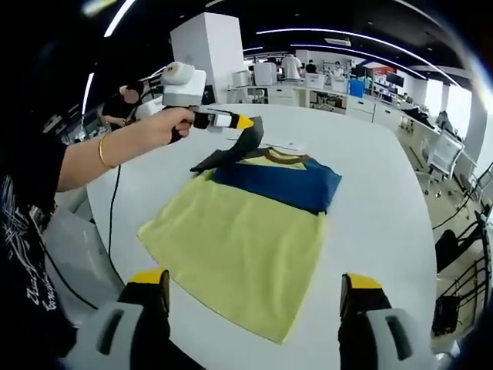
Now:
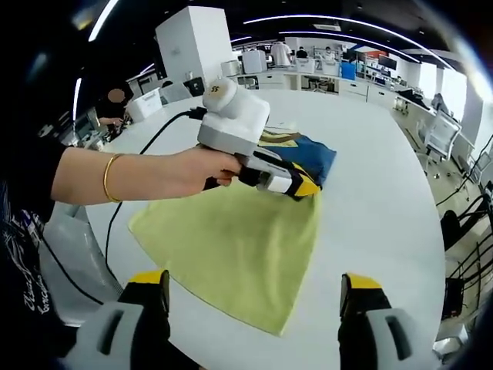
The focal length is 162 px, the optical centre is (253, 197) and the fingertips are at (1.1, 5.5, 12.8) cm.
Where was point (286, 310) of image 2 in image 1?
[288, 320]
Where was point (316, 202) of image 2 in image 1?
[320, 225]
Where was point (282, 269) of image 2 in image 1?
[286, 282]
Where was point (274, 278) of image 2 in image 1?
[278, 290]
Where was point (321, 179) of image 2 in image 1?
[326, 203]
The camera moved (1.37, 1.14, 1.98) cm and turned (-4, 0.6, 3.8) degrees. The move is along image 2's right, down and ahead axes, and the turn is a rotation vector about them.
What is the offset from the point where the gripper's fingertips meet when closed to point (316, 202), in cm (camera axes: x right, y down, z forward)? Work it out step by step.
In image 1: (320, 225)
Lens distortion: small
Without the rotation = (320, 225) rotated by (4, -0.6, -3.8) degrees = (319, 209)
Shift in y = 209 - 202 = 7 px, too small to triangulate
Estimated depth ~ 25.8 cm
Right of the camera ~ 10.6 cm
Down from the camera ~ 0.7 cm
Offset = (right, down, depth) - fingertips = (10.6, 0.7, 25.8) - (1.1, 5.5, 12.8) = (9.5, -4.8, 13.0) cm
Between the fingers? no
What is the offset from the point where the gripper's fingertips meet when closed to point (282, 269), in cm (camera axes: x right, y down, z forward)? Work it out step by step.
In image 1: (286, 282)
Lens distortion: too large to triangulate
Estimated depth ~ 20.1 cm
Right of the camera ~ 3.9 cm
Down from the camera ~ 9.6 cm
Offset = (right, down, depth) - fingertips = (3.9, 9.6, 20.1) - (1.1, 5.5, 12.8) = (2.8, 4.1, 7.3) cm
Between the fingers? no
